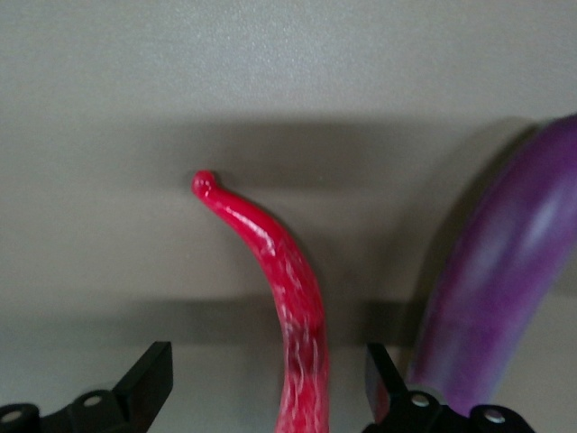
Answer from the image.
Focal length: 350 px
the purple eggplant left or right of hand = Right.
claw tip to the red chili pepper at pixel [303, 414] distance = 1.4 in.
the purple eggplant vertical offset from gripper line, end-effector frame = 2.1 in up.
